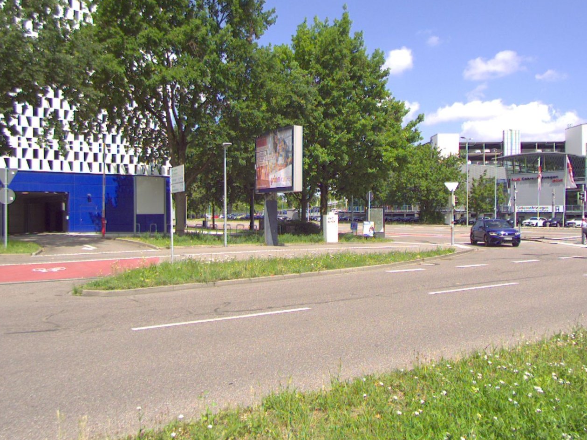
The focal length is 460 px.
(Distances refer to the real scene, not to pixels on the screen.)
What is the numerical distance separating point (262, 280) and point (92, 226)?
29446 mm

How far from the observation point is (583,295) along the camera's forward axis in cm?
856

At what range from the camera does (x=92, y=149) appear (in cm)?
4038

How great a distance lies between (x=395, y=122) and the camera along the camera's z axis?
112 ft

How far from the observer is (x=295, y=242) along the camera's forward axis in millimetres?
22450

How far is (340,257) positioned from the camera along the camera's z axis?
1437cm

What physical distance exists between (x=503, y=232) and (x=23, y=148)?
1540 inches

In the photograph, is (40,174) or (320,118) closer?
(320,118)

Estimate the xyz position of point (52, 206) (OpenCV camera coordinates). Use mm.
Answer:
(-23628, -1253, 43898)

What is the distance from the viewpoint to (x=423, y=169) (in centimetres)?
7418

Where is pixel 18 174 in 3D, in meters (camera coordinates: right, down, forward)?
(-20.16, -3.19, 32.69)

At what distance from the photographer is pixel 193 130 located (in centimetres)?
2463

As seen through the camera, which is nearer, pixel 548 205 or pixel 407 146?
pixel 407 146

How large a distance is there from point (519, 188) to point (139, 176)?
70584 mm

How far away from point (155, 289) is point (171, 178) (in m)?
4.01

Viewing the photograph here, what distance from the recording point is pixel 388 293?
8.93m

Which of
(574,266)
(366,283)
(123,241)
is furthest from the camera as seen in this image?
(123,241)

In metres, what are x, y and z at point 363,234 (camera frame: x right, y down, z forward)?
(4.28, 0.85, 28.50)

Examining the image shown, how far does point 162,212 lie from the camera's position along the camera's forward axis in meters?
32.2

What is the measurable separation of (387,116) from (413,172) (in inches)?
1693

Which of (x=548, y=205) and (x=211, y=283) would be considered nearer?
(x=211, y=283)

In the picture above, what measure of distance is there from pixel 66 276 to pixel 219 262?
4.04 meters

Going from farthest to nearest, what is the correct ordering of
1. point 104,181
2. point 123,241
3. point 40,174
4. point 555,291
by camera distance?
point 104,181
point 40,174
point 123,241
point 555,291
